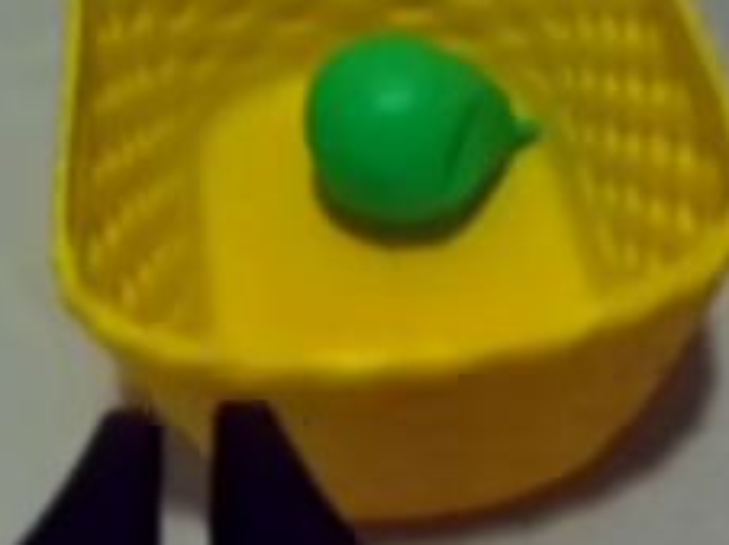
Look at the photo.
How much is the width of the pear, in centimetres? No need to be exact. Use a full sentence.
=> The real-world width of the pear is close to 7 centimeters.
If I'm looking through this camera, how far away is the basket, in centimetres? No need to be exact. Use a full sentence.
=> Along the camera's viewing axis, the basket is 44 centimeters out.
